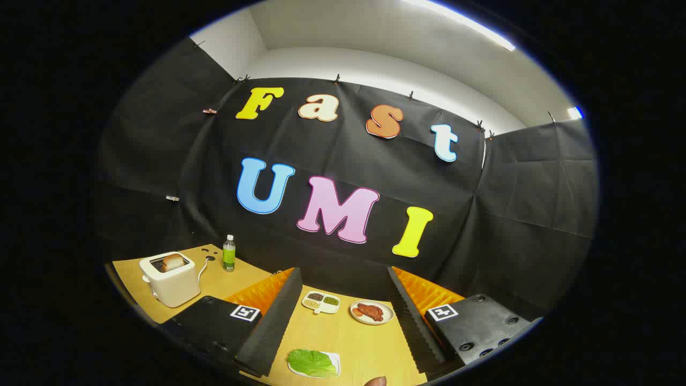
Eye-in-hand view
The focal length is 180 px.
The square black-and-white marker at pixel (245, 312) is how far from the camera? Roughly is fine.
58 millimetres

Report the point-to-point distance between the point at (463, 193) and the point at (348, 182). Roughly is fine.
646 millimetres

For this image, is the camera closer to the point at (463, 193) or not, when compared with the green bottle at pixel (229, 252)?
No

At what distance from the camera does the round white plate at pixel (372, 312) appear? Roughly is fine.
596 millimetres

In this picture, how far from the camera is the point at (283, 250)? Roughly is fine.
836 millimetres

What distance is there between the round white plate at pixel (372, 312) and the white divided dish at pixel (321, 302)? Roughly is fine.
225 millimetres

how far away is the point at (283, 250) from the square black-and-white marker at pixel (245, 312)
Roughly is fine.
861 millimetres

